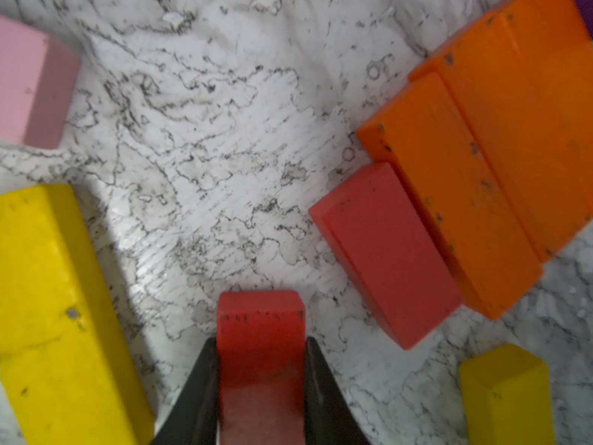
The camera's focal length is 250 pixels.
Query: If this photo were mirrored left to right, would the orange bar at (x=416, y=135) end up on the left half?
Result: Yes
Query: Someone sees this photo reflected in a mirror. Which half, left or right, should they look at to find the yellow bar at (x=15, y=238)?
Result: Right
Query: To push the orange bar at (x=416, y=135) out of the shot without it ever being centred, should the camera turn left or right?
Result: Left
Query: Does nudging the yellow bar at (x=15, y=238) toward the left edge of the picture mean closing in on the red block at (x=366, y=218) sideways?
Result: No
Query: If the photo were a map with north at the top, would the yellow bar at (x=15, y=238) be north of the orange bar at (x=416, y=135)?
Result: No
